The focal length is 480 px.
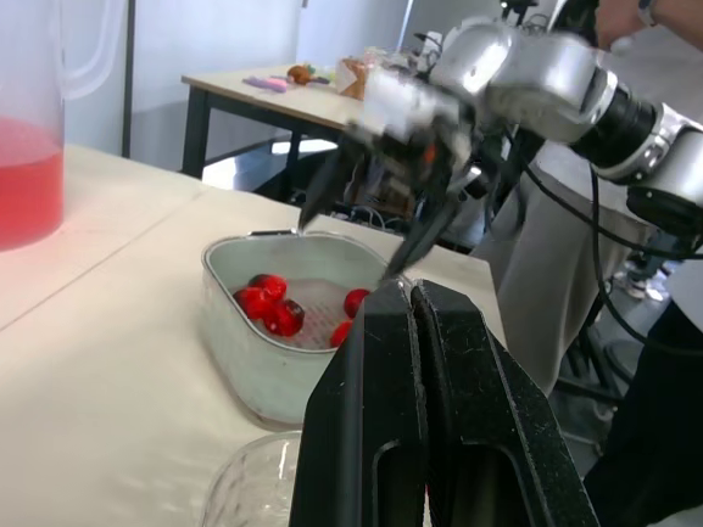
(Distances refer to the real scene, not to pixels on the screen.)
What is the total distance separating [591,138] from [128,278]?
398 mm

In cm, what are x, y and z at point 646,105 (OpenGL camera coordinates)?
(20.8, 11.1, -32.7)

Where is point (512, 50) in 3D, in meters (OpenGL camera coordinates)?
(0.109, 0.144, -0.318)

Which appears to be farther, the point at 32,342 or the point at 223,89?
the point at 223,89

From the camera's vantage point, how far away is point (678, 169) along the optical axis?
0.326 m

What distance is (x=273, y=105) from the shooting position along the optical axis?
1.144 metres

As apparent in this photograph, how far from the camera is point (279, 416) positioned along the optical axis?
1.018 feet

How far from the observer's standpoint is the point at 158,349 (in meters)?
0.359

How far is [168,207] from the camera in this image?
1.913 feet

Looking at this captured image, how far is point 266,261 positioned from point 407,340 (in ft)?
1.132

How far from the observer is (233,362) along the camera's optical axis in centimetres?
31.5

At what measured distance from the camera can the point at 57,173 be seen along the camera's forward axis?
0.473 meters

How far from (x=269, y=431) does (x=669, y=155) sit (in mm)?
338

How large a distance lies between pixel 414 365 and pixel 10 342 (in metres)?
0.372

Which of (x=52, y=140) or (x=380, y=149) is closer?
(x=380, y=149)

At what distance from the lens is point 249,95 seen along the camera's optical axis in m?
1.145

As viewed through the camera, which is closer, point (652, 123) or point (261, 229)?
point (652, 123)
